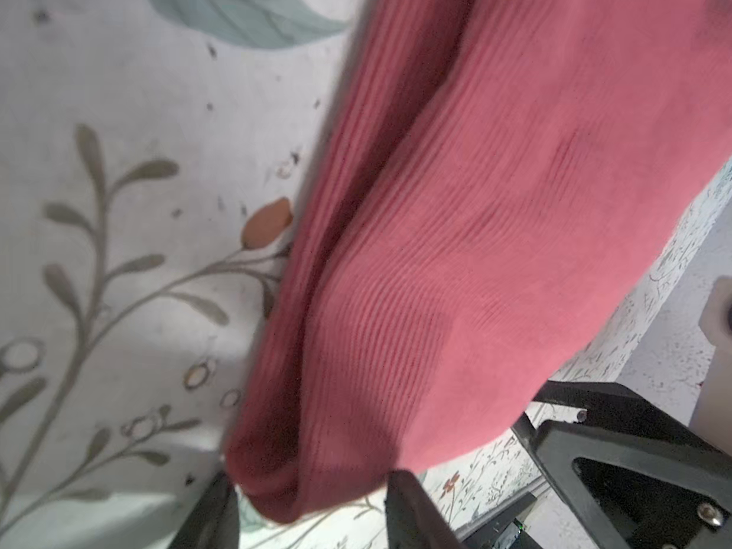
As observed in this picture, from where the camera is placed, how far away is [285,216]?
7.3 centimetres

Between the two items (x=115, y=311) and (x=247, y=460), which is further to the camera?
(x=247, y=460)

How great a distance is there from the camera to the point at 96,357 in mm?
58

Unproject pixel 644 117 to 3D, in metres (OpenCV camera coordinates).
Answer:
(0.064, -0.034, 0.100)

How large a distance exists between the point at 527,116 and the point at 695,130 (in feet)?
0.22

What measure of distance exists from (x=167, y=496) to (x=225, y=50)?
0.08 m

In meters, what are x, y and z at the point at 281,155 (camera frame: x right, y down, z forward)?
(-0.015, -0.019, 0.067)

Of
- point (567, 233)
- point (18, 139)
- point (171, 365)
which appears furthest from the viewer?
point (567, 233)

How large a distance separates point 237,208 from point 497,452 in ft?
0.86

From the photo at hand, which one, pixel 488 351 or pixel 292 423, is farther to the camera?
pixel 488 351

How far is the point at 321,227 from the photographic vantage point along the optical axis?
72mm

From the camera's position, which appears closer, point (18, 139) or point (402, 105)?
point (18, 139)

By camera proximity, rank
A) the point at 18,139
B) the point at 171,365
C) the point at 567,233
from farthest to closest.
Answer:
the point at 567,233 → the point at 171,365 → the point at 18,139

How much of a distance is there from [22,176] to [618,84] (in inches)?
4.23

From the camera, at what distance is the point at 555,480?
178mm

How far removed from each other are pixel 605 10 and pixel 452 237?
0.155 ft

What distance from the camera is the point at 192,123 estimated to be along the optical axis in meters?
0.06

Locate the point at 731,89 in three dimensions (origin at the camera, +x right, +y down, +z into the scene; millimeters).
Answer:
(92, -44, 113)

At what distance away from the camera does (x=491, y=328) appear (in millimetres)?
105

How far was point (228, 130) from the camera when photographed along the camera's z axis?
5.9 centimetres

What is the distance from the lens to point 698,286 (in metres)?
0.63

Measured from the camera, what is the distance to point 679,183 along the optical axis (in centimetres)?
12.4

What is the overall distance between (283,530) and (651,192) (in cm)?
13.9
